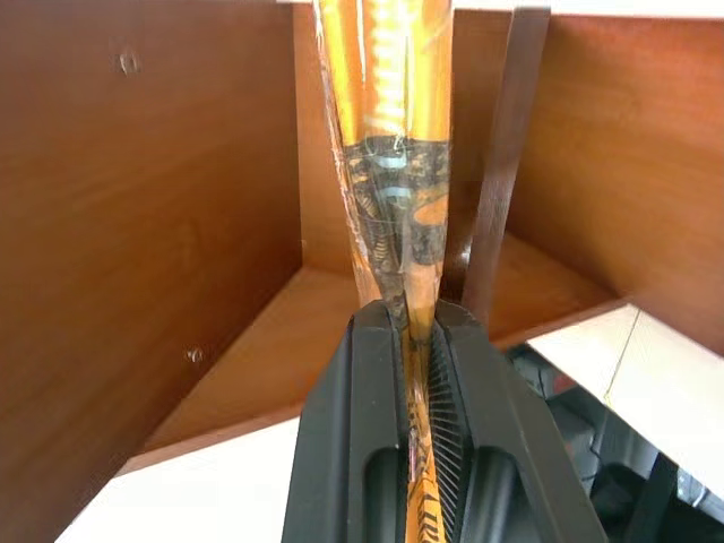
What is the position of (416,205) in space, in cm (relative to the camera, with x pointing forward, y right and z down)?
(7.4, 0.9, -1.1)

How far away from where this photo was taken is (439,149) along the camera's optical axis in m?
0.07

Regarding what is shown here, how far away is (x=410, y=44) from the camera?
6.5 centimetres

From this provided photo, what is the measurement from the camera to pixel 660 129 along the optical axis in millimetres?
250

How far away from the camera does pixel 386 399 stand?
6.6 centimetres

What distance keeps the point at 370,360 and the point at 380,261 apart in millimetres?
19

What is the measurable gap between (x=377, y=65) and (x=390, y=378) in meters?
0.05

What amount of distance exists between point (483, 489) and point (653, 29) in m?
0.28

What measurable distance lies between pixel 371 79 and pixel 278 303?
0.937 ft

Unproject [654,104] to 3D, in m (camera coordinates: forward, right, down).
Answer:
(0.249, 0.165, -0.095)

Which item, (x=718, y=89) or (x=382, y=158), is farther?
(x=718, y=89)

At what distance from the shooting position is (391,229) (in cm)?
7.8

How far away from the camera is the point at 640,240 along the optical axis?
28.1 cm

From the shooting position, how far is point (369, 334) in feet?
0.26

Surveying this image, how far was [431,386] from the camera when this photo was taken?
8.4cm

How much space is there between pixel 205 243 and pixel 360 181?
197 mm

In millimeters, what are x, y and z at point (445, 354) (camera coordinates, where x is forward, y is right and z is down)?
(74, 14, 14)

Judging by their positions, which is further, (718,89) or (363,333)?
(718,89)

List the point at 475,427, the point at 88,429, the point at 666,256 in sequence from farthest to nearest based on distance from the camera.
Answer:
the point at 666,256, the point at 88,429, the point at 475,427

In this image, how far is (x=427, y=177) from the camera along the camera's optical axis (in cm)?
7.3

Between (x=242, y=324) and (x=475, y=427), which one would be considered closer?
(x=475, y=427)

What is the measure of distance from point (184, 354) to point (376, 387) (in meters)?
0.21

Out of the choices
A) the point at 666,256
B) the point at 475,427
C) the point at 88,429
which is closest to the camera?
the point at 475,427
